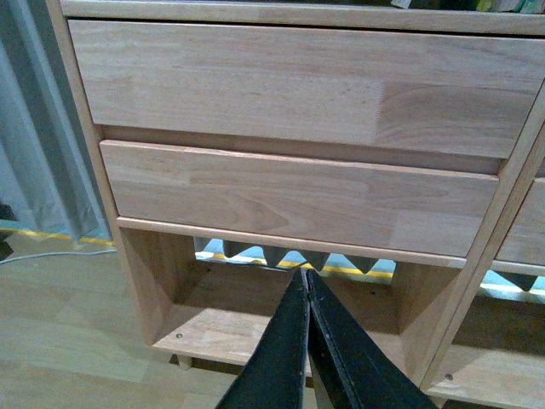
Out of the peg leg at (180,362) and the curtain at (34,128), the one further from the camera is the curtain.
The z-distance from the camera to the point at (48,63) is 87.5 cm.
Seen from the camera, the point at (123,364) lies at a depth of 81.7 cm.
